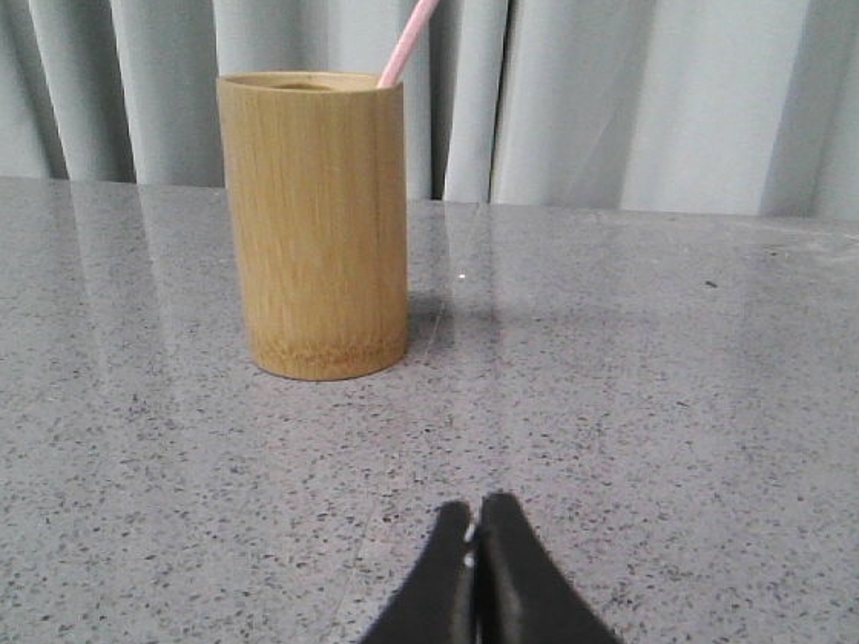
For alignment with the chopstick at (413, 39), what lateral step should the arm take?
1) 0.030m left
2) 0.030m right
1) 0.030m left
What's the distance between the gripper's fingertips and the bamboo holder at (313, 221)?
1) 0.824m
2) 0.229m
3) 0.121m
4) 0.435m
2) 0.229m
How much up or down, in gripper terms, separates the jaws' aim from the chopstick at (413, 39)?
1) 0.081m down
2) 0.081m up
2) 0.081m up
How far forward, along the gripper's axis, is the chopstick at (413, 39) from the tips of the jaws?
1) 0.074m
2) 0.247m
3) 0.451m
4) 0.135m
2) 0.247m
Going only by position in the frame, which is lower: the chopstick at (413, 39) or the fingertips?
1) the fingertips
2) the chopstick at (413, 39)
1) the fingertips
